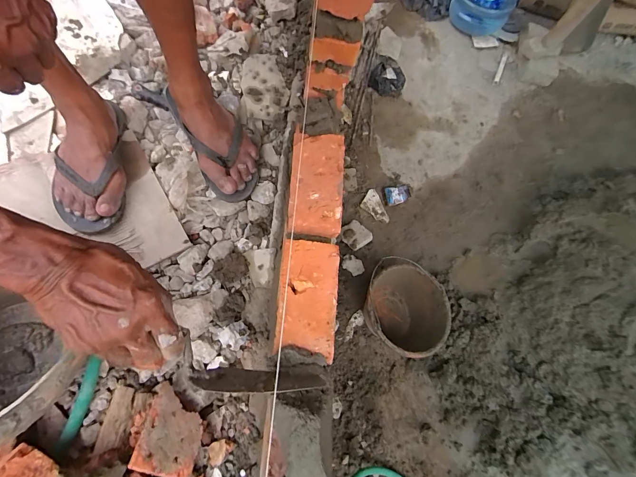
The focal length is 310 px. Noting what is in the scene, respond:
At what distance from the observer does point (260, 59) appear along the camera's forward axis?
2.322ft

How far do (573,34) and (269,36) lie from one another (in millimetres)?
1435

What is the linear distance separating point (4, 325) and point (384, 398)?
2.834 feet

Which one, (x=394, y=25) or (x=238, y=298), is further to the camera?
(x=394, y=25)

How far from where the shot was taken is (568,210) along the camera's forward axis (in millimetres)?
1076

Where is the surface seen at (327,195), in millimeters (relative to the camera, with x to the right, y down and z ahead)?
(14, -63, 455)

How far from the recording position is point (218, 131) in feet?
1.823

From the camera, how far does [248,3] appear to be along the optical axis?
2.429 ft

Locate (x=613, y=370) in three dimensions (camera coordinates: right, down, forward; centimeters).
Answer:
(83.0, 37.1, 87.4)

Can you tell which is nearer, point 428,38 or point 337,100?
point 337,100

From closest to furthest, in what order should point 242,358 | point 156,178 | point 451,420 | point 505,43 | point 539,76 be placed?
point 242,358 → point 156,178 → point 451,420 → point 539,76 → point 505,43

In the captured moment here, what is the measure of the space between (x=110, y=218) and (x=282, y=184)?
0.297 meters

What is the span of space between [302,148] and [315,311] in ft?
0.794

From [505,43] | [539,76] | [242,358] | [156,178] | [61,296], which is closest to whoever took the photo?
[61,296]

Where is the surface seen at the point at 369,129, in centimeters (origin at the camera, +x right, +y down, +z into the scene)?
(20.2, -42.5, 122.1)

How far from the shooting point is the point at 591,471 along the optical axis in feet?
2.866

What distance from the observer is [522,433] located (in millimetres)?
865

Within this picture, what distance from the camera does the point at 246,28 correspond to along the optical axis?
0.723 metres

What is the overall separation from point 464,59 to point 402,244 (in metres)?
0.970

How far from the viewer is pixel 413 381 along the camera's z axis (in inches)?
36.82

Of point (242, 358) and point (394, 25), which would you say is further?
point (394, 25)

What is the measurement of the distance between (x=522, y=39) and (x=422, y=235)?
3.728 feet

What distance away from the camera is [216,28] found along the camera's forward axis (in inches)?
28.18
